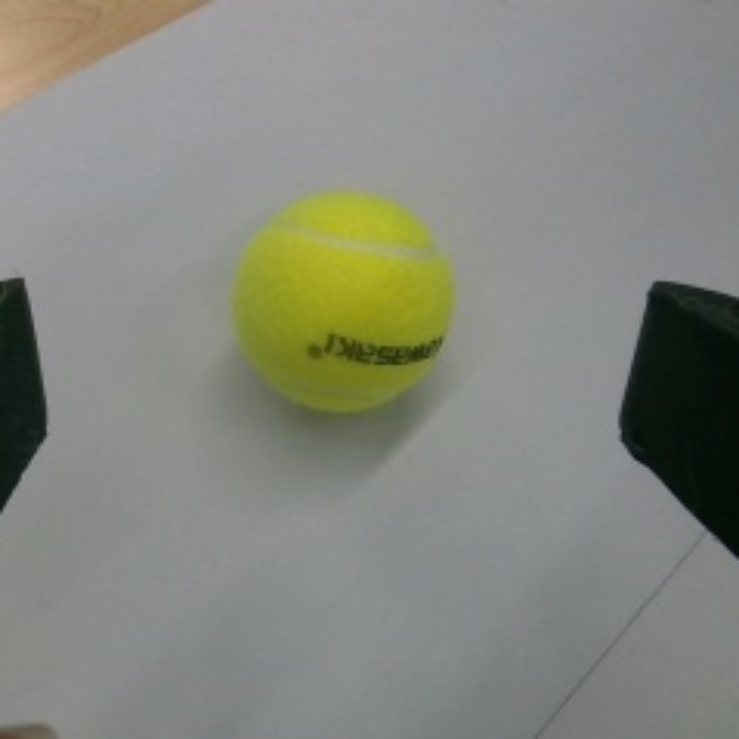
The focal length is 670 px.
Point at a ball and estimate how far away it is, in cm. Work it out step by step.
Location: (341, 301)
Edge pixels: (233, 303), (452, 303)
Size in pixels = 452 − 233 = 219 px
True size ≈ 6.3 cm
Distance from the camera = focal length × true size ÷ size in pixels = 670 × 6.3 ÷ 219 = 19.3 cm
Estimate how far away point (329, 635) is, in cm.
19.5
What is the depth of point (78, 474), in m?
0.212
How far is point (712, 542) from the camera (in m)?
0.213
